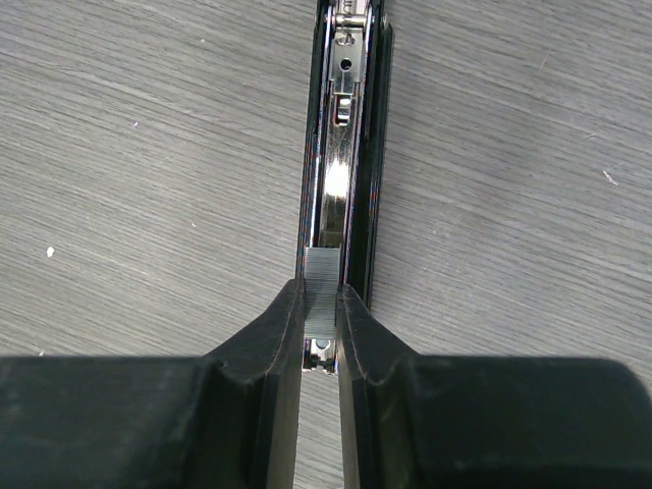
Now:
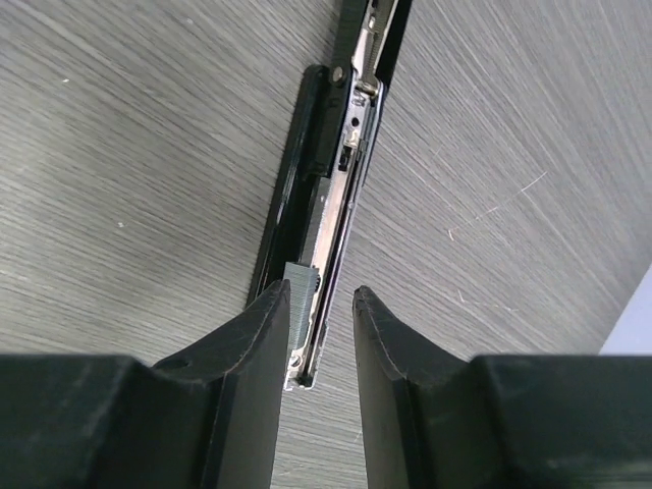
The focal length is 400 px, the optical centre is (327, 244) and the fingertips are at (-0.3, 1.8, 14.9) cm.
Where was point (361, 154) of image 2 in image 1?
[361, 101]
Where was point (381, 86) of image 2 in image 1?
[369, 11]
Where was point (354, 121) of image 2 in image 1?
[344, 64]
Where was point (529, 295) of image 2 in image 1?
out of view
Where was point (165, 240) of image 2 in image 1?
[229, 234]
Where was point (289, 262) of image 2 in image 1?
[311, 247]
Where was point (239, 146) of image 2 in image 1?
[271, 134]
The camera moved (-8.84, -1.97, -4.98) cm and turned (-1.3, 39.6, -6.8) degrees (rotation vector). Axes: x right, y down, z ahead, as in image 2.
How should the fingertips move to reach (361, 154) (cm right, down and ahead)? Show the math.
In image 1: (361, 101)
Lens distortion: small
Without the rotation = (361, 101) rotated by (1.3, -39.6, 6.8) degrees = (73, 48)
Parallax in x = 73 - 361 = -288 px
Pixels from centre = 73 - 327 = -254 px
Depth = (focal length · move right - pixels from centre · move ahead) / parallax = (400 · (-8.84) - (-254) · (-4.98)) / (-288) = (-3536 - 1264.92) / (-288) = -4800.92 / (-288) = 16.7 cm
Right of the camera = (x - centre x) · depth / focal length = (361 - 327) · 16.7 / 400 = 1.4 cm
Down from the camera = (y - centre y) · depth / focal length = (154 - 244) · 16.7 / 400 = -3.8 cm
From the fingertips = (right, down, depth) - fingertips = (1.4, -3.8, 16.7) - (-0.3, 1.8, 14.9) = (1.7, -5.6, 1.8) cm
Between the fingers? no
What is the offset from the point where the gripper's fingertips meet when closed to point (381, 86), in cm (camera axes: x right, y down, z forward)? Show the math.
In image 1: (369, 11)
Lens distortion: small
Without the rotation = (369, 11) rotated by (1.3, -39.6, 6.8) degrees = (98, -52)
Parallax in x = 98 - 381 = -283 px
Pixels from centre = 98 - 327 = -229 px
Depth = (focal length · move right - pixels from centre · move ahead) / parallax = (400 · (-8.84) - (-229) · (-4.98)) / (-283) = (-3536 - 1140.42) / (-283) = -4676.42 / (-283) = 16.5 cm
Right of the camera = (x - centre x) · depth / focal length = (381 - 327) · 16.5 / 400 = 2.2 cm
Down from the camera = (y - centre y) · depth / focal length = (86 - 244) · 16.5 / 400 = -6.5 cm
From the fingertips = (right, down, depth) - fingertips = (2.2, -6.5, 16.5) - (-0.3, 1.8, 14.9) = (2.5, -8.3, 1.6) cm
Between the fingers? no
